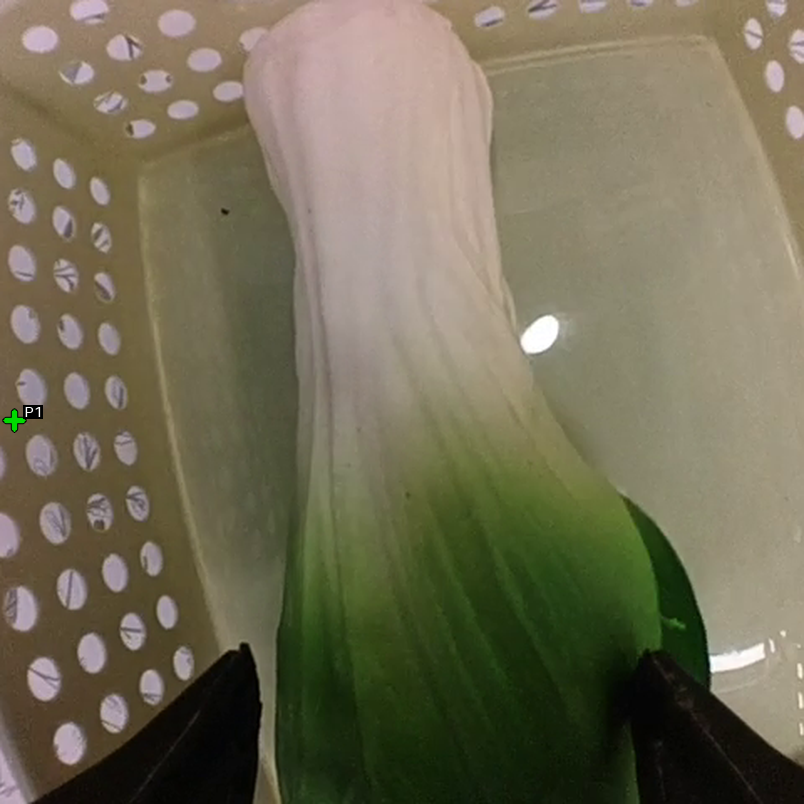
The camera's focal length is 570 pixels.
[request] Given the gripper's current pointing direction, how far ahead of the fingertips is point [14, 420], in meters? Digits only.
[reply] 0.022
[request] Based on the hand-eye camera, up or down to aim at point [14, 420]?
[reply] up
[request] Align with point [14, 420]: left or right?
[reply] left
